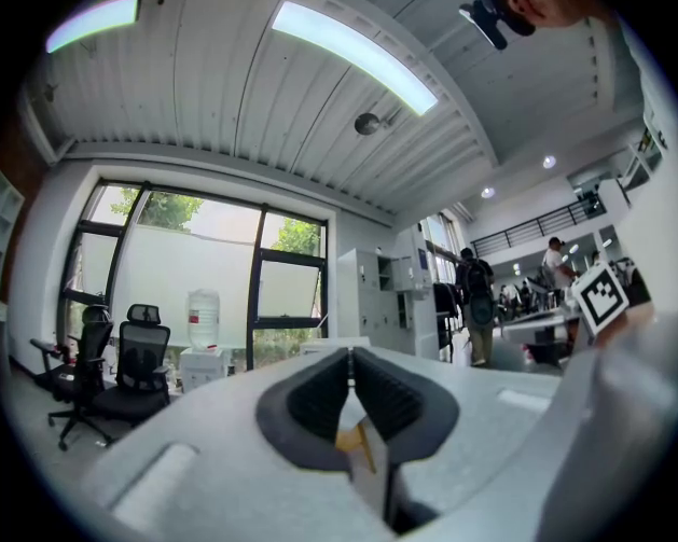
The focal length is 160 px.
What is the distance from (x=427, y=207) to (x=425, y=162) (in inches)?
27.94

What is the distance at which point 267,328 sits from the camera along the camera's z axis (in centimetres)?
168.3

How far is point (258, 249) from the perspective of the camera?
1.82 meters

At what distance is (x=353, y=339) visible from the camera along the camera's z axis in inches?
40.35

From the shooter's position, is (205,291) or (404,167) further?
(404,167)

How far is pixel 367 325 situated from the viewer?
5.016 ft

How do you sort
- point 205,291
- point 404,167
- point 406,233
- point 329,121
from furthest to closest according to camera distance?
point 406,233, point 404,167, point 329,121, point 205,291

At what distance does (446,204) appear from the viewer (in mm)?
1968

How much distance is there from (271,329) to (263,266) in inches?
29.52

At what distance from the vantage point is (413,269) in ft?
5.91

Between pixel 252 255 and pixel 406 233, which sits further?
pixel 406 233

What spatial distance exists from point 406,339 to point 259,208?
8.135ft

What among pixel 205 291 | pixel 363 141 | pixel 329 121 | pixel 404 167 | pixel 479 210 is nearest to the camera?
pixel 205 291

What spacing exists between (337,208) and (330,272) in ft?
3.03

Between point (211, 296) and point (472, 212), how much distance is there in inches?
333.33

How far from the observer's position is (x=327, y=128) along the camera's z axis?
1.30 m

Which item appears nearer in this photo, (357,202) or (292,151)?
(292,151)

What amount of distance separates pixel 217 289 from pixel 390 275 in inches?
78.28

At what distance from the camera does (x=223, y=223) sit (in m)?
1.72

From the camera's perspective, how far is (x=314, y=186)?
1.99m

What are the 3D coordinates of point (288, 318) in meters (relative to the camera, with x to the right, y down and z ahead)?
(-0.594, 0.556, 1.841)

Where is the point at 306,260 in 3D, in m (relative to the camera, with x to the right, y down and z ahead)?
(-0.427, -0.143, 2.136)

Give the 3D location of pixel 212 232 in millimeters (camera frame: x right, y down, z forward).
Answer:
(-1485, -448, 1636)
